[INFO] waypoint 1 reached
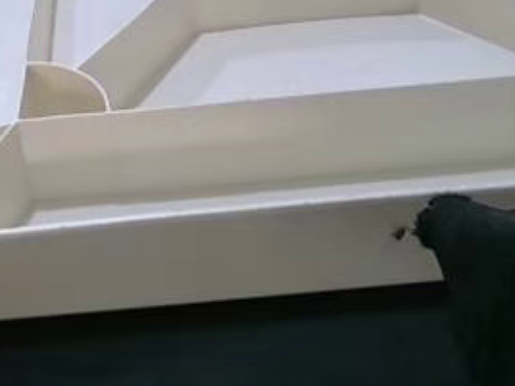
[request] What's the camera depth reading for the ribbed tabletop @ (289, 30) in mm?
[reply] 304 mm.
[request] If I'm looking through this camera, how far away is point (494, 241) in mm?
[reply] 96 mm.
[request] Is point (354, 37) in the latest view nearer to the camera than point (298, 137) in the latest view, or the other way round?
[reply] Point (298, 137) in the latest view.
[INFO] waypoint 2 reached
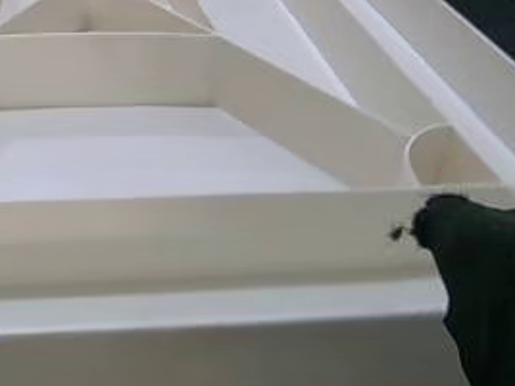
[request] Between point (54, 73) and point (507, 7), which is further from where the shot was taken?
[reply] Point (507, 7).
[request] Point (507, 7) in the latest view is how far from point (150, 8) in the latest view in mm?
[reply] 271 mm.
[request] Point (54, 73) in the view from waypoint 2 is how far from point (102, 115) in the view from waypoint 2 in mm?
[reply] 25 mm.
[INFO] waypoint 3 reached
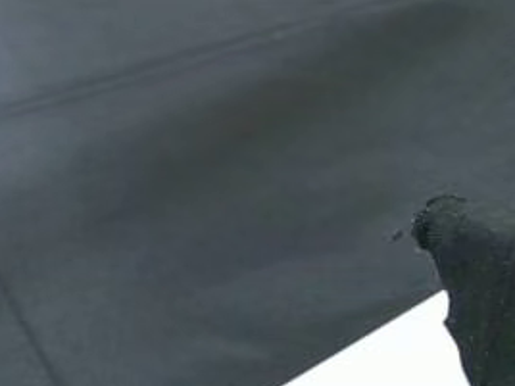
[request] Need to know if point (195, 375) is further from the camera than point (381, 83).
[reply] No.
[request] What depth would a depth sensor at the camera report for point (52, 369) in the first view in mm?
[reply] 189 mm.
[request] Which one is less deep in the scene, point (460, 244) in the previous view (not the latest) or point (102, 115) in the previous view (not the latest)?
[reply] Point (460, 244) in the previous view (not the latest).
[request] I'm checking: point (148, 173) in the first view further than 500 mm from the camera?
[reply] No.
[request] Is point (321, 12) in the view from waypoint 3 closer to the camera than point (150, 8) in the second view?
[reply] No.
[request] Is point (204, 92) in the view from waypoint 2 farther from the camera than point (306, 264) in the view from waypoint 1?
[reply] Yes.
